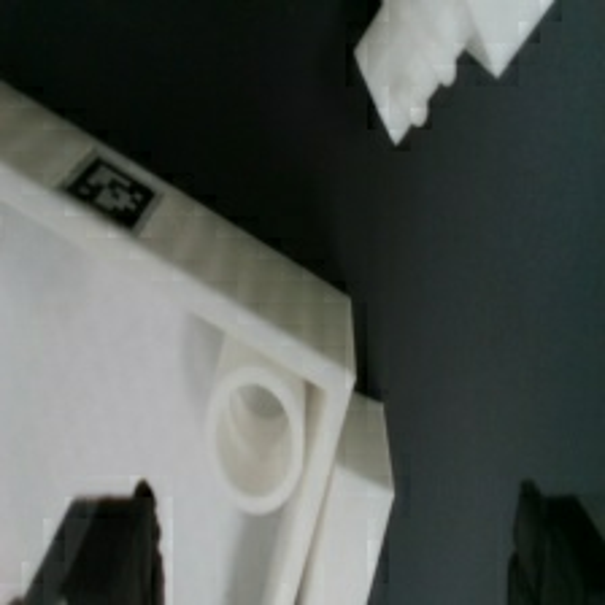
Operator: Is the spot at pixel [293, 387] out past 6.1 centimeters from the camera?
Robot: Yes
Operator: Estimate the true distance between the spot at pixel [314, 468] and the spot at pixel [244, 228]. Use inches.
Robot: They're about 2.1 inches apart.
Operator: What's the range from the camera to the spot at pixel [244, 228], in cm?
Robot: That's 15.5 centimeters.
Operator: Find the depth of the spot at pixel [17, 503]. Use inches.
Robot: Its depth is about 7.4 inches.
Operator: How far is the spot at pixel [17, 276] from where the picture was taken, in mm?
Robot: Close to 162 millimeters.
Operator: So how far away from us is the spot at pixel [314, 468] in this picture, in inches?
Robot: Roughly 5.5 inches.
